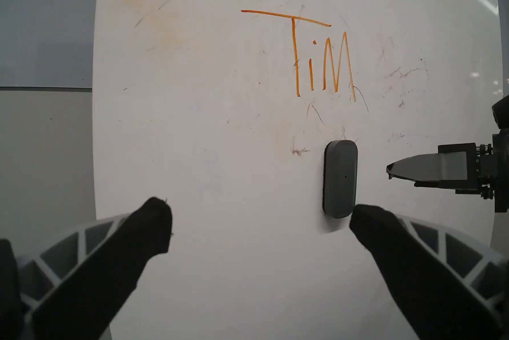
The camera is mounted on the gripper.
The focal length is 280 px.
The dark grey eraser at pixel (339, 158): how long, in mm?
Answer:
around 125 millimeters
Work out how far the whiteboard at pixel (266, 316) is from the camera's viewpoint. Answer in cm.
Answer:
around 40.5 centimeters
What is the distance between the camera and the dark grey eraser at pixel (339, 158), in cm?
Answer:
around 43.1 centimeters
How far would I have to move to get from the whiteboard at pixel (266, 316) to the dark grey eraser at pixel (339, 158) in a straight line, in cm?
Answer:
around 26.9 centimeters
